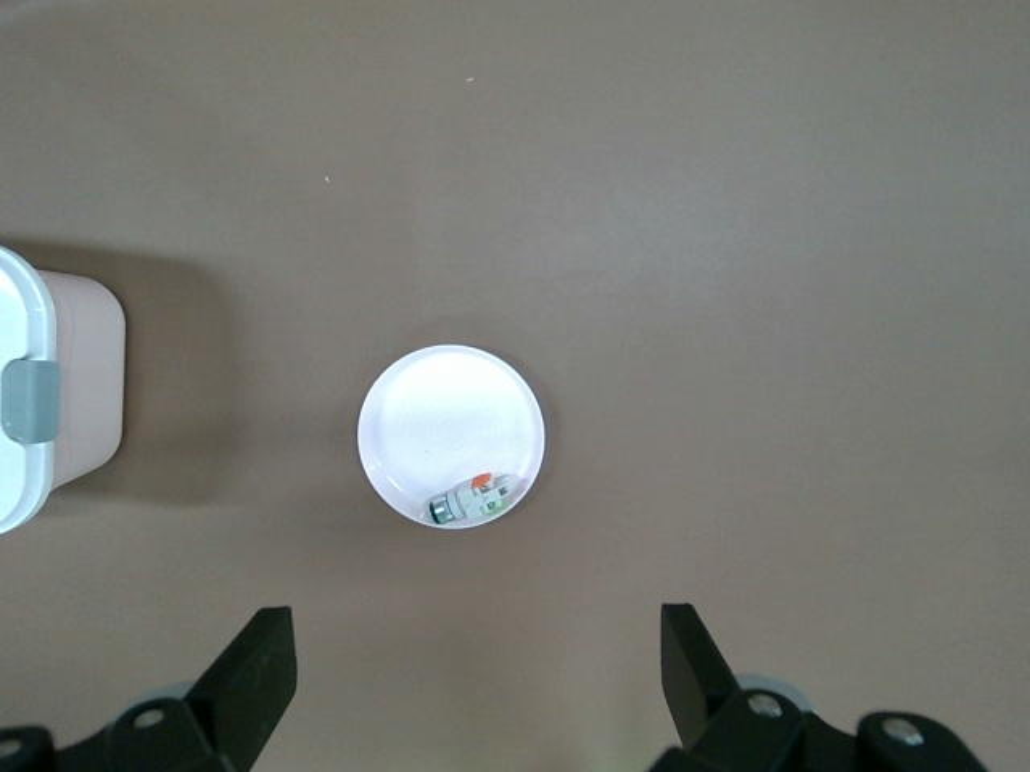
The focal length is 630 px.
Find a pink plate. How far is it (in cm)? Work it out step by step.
Pixel: (424, 423)
Opposite edges: (358, 437), (544, 437)
Apparent size = 544 - 358 = 186 px
Physical size: about 18.6 cm
Depth = focal length * physical size / apparent size = 630 * 18.6 / 186 = 63.0 cm
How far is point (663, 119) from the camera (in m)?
0.592
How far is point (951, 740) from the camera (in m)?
0.094
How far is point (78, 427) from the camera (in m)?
0.544
